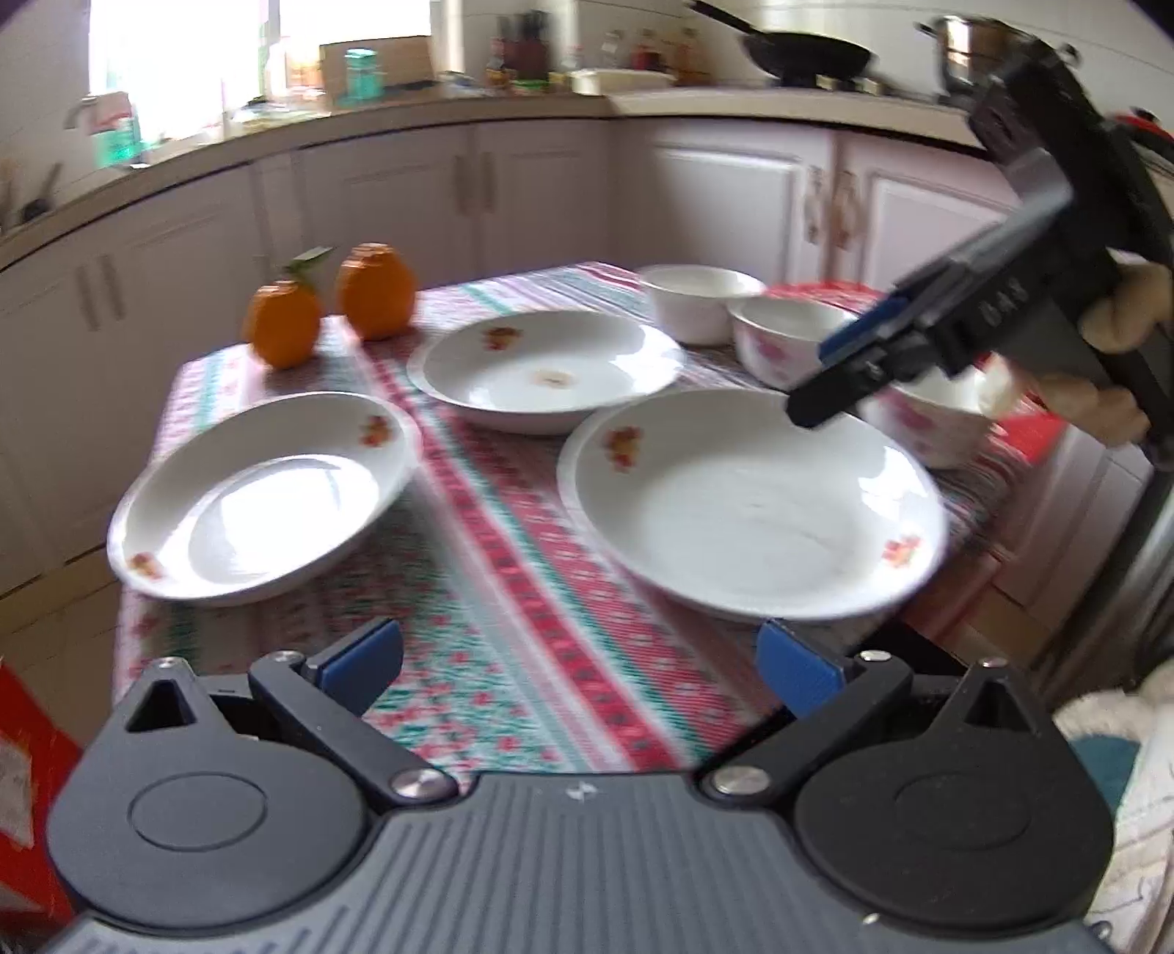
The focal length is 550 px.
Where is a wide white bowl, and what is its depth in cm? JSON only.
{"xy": [935, 419], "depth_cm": 26.0}
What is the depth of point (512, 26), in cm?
118.4
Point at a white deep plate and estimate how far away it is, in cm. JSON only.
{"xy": [527, 372], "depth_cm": 41.0}
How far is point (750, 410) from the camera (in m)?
0.308
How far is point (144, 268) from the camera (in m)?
0.727
